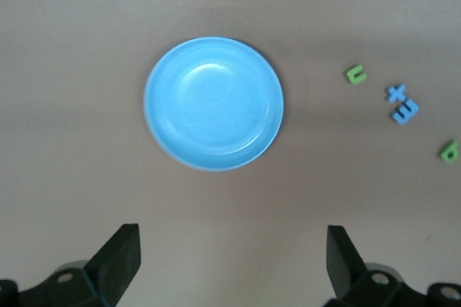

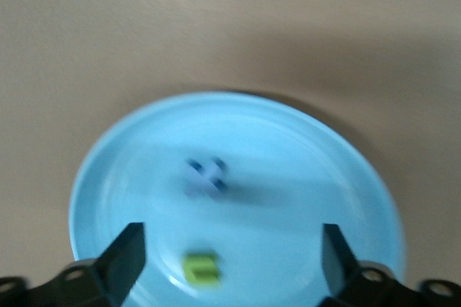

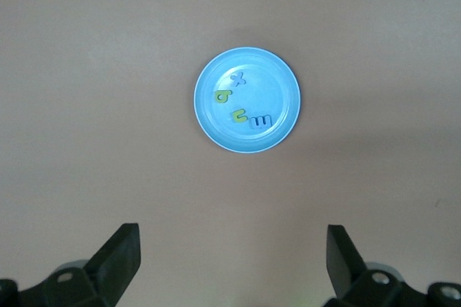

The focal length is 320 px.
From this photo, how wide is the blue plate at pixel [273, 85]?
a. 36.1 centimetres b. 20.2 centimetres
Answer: b
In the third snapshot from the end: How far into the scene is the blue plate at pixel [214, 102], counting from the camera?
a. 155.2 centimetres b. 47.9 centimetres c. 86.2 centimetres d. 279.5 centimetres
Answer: b
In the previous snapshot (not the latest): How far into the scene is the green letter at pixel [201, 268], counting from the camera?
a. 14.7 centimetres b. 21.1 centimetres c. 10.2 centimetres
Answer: b
